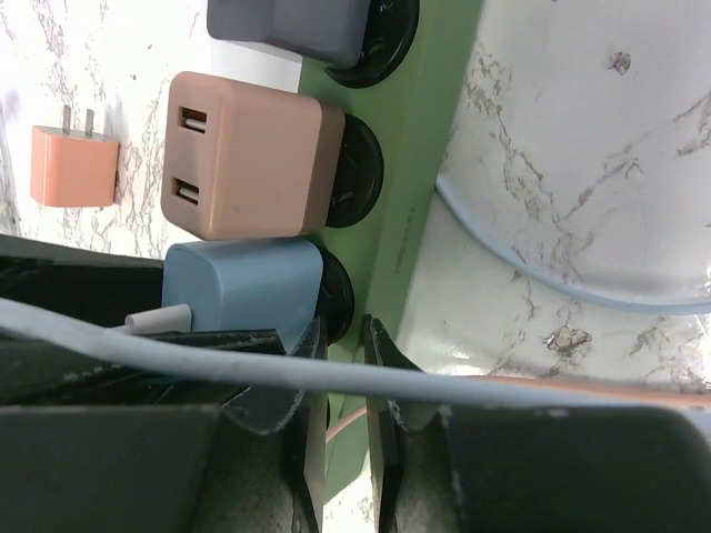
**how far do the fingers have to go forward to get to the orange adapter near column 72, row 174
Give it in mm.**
Roughly 126 mm

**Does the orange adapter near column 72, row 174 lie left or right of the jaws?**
Left

